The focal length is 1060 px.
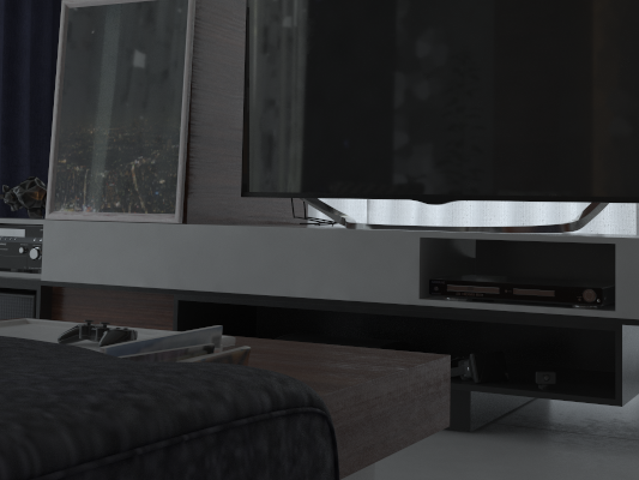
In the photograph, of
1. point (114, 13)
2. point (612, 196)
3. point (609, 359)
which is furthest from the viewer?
point (114, 13)

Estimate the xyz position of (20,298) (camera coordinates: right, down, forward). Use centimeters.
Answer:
(-94, 18, 332)

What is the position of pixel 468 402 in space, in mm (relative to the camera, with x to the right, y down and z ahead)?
(373, 406, 2742)

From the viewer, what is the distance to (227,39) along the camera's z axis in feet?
10.8

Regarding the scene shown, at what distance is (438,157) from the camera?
2926mm

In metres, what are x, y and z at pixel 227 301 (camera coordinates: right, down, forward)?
(-0.26, 0.17, 2.99)

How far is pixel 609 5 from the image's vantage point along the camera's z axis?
272 cm

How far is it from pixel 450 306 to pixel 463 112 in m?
0.55

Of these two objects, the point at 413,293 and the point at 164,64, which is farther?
the point at 164,64

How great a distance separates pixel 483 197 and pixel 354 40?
23.5 inches

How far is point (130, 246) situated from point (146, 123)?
37 cm

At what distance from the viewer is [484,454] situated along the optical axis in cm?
251

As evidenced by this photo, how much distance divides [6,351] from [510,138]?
2.68 meters

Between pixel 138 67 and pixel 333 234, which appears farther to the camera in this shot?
pixel 138 67

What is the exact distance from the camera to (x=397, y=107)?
2977mm

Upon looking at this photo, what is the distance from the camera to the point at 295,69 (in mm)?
3118

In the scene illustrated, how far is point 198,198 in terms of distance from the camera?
10.4 ft

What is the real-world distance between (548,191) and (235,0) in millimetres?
1191

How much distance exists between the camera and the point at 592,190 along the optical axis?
108 inches

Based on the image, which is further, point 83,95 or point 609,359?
point 83,95

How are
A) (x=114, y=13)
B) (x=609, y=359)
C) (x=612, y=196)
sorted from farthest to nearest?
(x=114, y=13) → (x=609, y=359) → (x=612, y=196)

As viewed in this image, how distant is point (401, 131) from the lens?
2974 millimetres

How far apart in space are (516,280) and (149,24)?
1323mm
